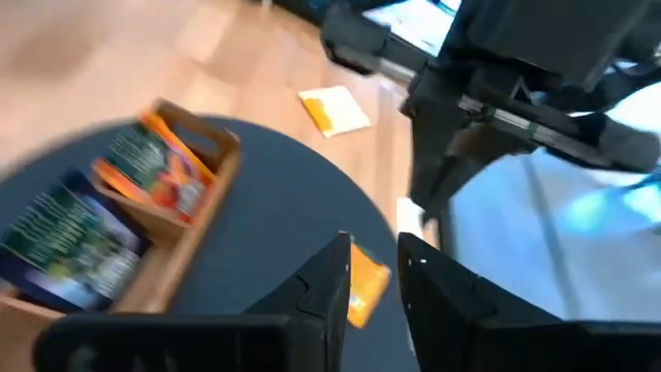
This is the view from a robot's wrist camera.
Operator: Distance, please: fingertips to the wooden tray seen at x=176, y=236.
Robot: roughly 19.1 cm
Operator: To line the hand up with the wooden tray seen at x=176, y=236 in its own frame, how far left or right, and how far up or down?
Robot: left 12.9 cm; down 6.2 cm
